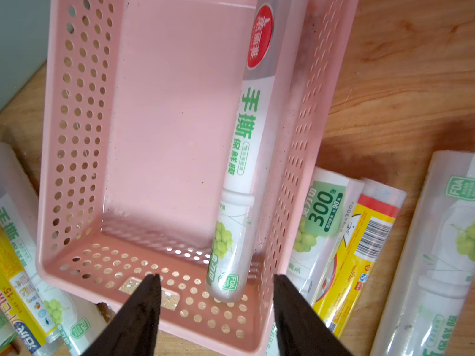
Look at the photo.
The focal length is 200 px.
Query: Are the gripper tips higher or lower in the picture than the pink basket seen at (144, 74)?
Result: lower
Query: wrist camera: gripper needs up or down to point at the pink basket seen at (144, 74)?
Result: up
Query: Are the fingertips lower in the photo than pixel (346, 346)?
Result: no
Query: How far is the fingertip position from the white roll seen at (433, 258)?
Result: 22.0 cm
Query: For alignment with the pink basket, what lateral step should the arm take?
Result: left 10.1 cm
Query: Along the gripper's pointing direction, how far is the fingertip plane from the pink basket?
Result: 21.9 cm
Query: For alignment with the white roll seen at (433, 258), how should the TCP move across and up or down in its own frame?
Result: right 19.8 cm and down 6.2 cm
